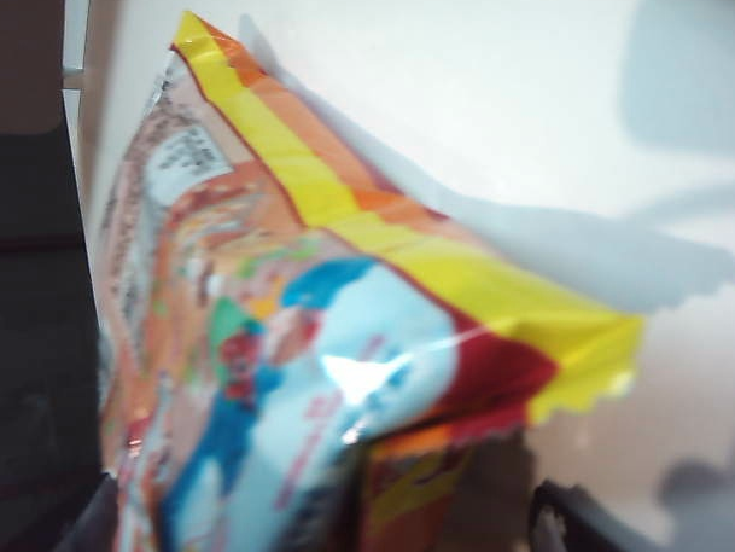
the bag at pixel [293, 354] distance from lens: 7.1cm.
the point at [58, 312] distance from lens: 267.2cm.
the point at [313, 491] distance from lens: 6.7cm.
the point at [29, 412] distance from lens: 246.9cm.
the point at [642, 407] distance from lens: 8.3cm.
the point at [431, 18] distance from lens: 11.6cm.
